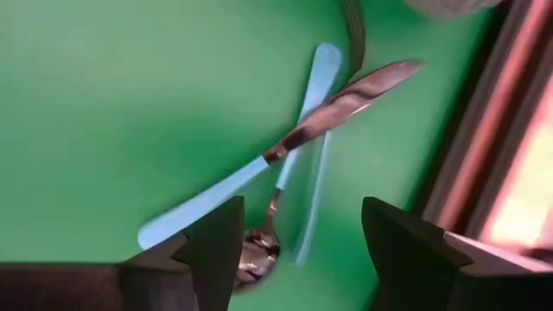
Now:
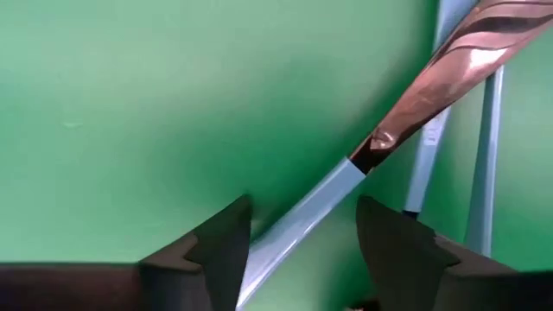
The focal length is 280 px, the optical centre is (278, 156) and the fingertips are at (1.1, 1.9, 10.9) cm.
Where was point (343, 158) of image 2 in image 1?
[258, 155]
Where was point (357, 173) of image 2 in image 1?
[264, 164]
